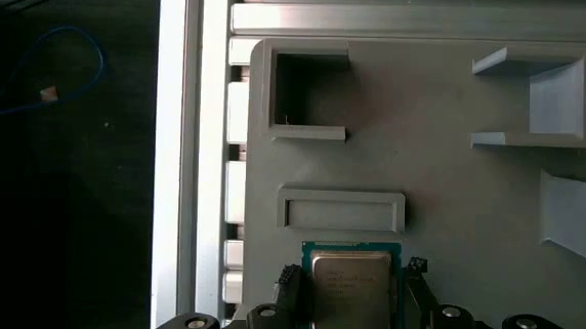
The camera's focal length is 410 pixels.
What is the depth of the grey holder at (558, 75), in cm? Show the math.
Physical size ≈ 3.8 cm
Opposite edges: (530, 145), (532, 47)
Apparent size = √((532 − 530)² + (145 − 47)²) = 98 px
Depth = focal length × physical size ÷ apparent size = 410 × 3.8 ÷ 98 = 15.9 cm
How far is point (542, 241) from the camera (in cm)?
19.1
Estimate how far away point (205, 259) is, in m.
0.206
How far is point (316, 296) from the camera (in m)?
0.150
